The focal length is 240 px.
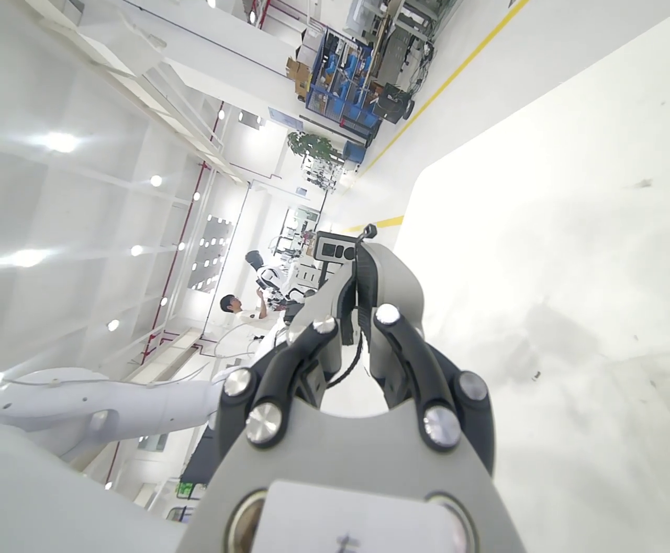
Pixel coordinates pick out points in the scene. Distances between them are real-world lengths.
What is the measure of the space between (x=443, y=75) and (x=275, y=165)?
515.2 cm

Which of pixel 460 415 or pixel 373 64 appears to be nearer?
pixel 460 415

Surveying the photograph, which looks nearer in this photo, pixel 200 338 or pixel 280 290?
pixel 280 290

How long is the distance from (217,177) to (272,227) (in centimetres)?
205.5

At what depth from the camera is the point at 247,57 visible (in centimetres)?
388.1

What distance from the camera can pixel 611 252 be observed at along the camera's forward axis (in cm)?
22.2

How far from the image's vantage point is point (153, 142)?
16.147 feet

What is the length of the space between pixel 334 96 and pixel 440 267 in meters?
4.80

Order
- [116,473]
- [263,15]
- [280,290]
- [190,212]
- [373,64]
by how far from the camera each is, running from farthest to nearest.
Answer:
[190,212] > [263,15] > [116,473] > [373,64] > [280,290]

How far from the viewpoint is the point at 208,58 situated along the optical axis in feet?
12.39

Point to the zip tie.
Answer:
(369, 230)

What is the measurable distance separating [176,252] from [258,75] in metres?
5.09

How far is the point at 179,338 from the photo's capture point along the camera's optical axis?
631.9 centimetres

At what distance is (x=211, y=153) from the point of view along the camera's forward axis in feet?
18.75

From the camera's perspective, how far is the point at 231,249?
671.9 cm

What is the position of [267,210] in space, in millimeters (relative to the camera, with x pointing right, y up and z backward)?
(-2531, 1396, -6706)

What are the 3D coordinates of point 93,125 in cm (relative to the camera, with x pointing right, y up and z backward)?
(-420.9, 214.4, -374.2)

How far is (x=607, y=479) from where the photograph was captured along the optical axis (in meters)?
0.18
